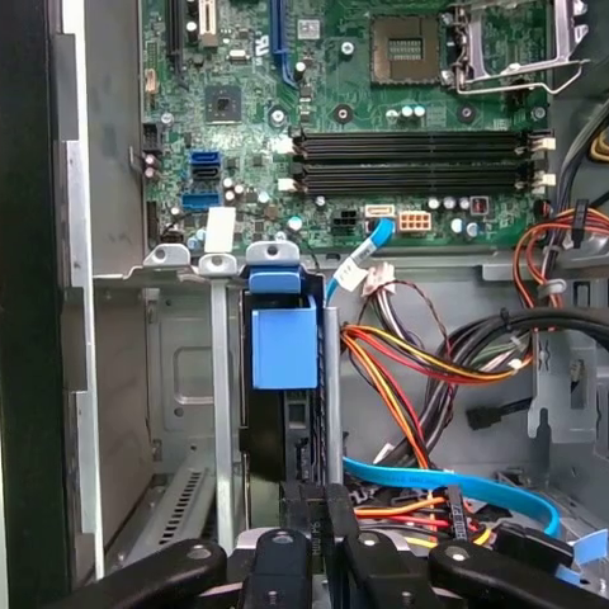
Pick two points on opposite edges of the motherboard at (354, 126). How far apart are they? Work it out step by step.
Real span ≈ 24.3 cm
Endpoints: (142, 126), (546, 126)
Span in the image = 546 - 142 = 404 px
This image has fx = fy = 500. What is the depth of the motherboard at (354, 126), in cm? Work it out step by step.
Distance from the camera = focal length · real span / span in the image = 500 · 24.3 / 404 = 30.1 cm
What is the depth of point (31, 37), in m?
0.144
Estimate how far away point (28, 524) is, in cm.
14.8
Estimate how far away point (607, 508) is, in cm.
26.0
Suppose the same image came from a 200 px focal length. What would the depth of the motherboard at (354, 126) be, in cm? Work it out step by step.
Distance from the camera = focal length · real span / span in the image = 200 · 24.3 / 404 = 12.0 cm
